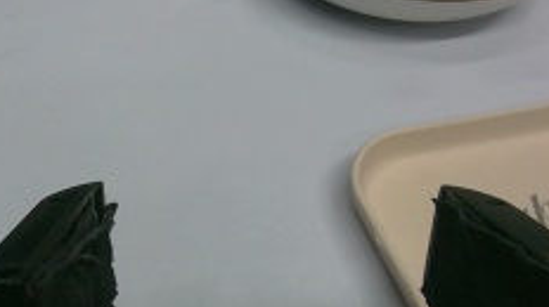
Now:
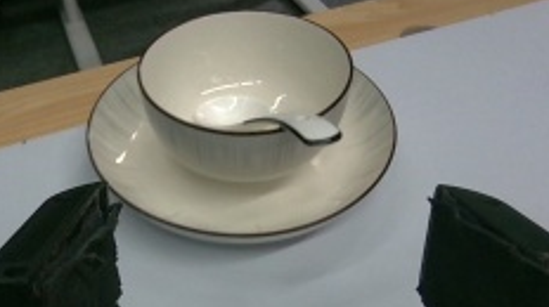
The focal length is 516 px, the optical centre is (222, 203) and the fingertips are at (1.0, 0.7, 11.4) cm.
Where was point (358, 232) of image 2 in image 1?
[514, 33]
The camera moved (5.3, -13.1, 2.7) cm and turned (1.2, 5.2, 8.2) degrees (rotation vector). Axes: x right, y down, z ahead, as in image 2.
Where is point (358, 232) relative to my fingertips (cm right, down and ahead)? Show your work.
Same point in image 1: (514, 33)
Lens distortion: small
Without the rotation = (514, 33) rotated by (-1.2, -5.2, -8.2) degrees = (429, 17)
Parallax in y = 17 - 232 = -215 px
Pixels from centre = 17 - 203 = -186 px
Depth = (focal length · move down - pixels from centre · move ahead) / parallax = (516 · (-13.1) - (-186) · 2.7) / (-215) = (-6759.6 - (-502.2)) / (-215) = -6257.4 / (-215) = 29.1 cm
Right of the camera = (x - centre x) · depth / focal length = (358 - 222) · 29.1 / 516 = 7.7 cm
Down from the camera = (y - centre y) · depth / focal length = (232 - 203) · 29.1 / 516 = 1.6 cm
Offset = (right, down, depth) - fingertips = (7.7, 1.6, 29.1) - (1.0, 0.7, 11.4) = (6.7, 0.9, 17.7) cm
Between the fingers? no
